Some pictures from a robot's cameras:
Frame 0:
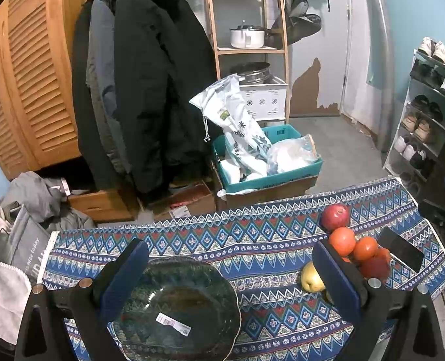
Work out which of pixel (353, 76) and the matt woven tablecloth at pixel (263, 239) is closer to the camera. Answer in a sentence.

Between pixel (353, 76) and the matt woven tablecloth at pixel (263, 239), the one closer to the camera is the matt woven tablecloth at pixel (263, 239).

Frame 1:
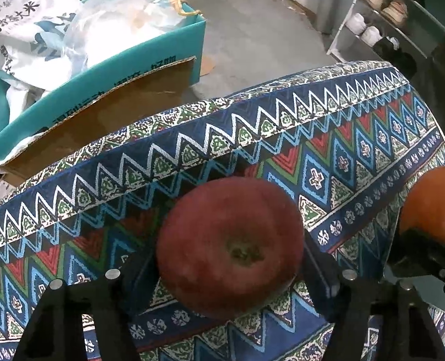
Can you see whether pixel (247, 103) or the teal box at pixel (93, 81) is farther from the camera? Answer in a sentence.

Out of pixel (247, 103) and the teal box at pixel (93, 81), the one further from the camera is the teal box at pixel (93, 81).

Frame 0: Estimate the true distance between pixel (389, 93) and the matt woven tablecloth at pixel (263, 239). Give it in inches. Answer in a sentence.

The real-world distance between pixel (389, 93) and the matt woven tablecloth at pixel (263, 239) is approximately 59.5in.

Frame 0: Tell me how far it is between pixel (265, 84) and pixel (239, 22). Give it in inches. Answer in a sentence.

Taking depth into account, pixel (265, 84) and pixel (239, 22) are 17.7in apart.

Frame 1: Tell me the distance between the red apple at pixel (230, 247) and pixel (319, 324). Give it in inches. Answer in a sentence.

Pixel (319, 324) lies at a distance from the red apple at pixel (230, 247) of about 4.5in.

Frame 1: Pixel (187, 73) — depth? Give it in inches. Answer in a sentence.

The distance from the camera to pixel (187, 73) is 11.4in.

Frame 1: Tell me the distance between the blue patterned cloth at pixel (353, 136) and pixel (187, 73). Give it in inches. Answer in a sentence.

As the crow flies, the blue patterned cloth at pixel (353, 136) to pixel (187, 73) is 9.7in.

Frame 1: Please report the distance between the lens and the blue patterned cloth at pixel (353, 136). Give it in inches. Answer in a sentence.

Along the camera's viewing axis, the blue patterned cloth at pixel (353, 136) is 6.5in out.

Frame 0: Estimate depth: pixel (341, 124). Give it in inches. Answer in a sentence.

The picture puts pixel (341, 124) at a depth of 62.2in.

